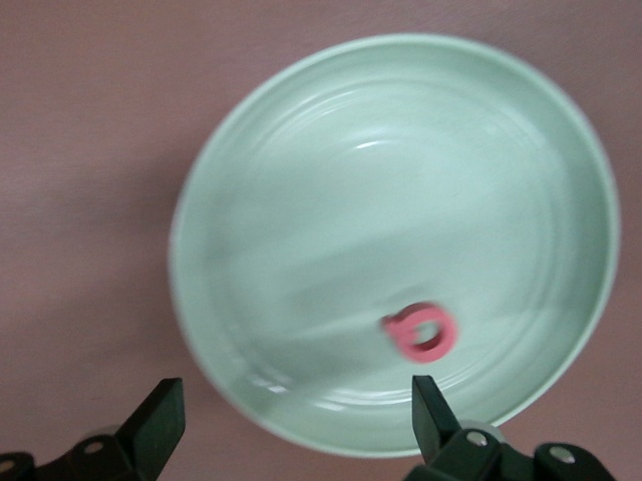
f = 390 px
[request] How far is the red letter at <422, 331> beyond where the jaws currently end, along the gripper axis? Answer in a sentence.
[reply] The forward offset of the red letter at <422, 331> from the gripper's fingertips along the gripper's pointing direction is 4.1 cm.
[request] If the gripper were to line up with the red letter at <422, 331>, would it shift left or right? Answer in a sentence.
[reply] In this image, the red letter at <422, 331> sits on the gripper's right.
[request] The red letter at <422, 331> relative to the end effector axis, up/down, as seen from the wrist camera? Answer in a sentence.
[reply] On the wrist cam picture, the red letter at <422, 331> is away from where the fingers aim, vertically, by 0.8 cm up.
